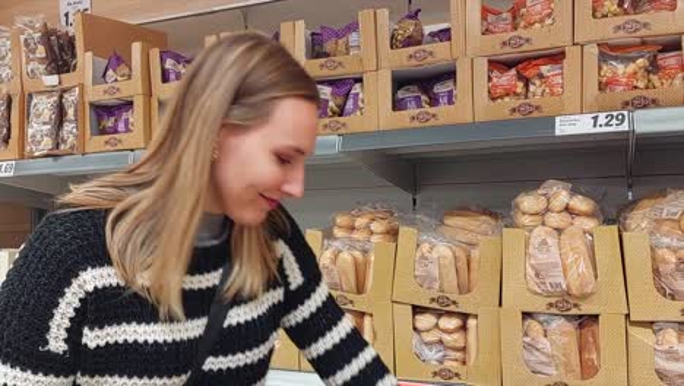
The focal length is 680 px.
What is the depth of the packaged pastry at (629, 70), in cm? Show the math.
Edge pixels: (598, 47), (661, 47)
Physical size ≈ 13.0 cm
Apparent size = 661 − 598 = 63 px
Depth = focal length × physical size ÷ apparent size = 680 × 13.0 ÷ 63 = 140.3 cm
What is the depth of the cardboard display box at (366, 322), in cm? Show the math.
Edge pixels: (299, 353), (393, 353)
Physical size ≈ 21.4 cm
Apparent size = 393 − 299 = 94 px
Depth = focal length × physical size ÷ apparent size = 680 × 21.4 ÷ 94 = 154.8 cm
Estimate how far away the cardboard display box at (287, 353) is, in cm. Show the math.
Edge pixels: (281, 329), (281, 369)
Physical size ≈ 9.6 cm
Apparent size = 369 − 329 = 40 px
Depth = focal length × physical size ÷ apparent size = 680 × 9.6 ÷ 40 = 163.2 cm
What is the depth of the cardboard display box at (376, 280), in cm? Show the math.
Edge pixels: (309, 243), (395, 244)
Physical size ≈ 19.8 cm
Apparent size = √((395 − 309)² + (244 − 243)²) = 86 px
Depth = focal length × physical size ÷ apparent size = 680 × 19.8 ÷ 86 = 156.6 cm
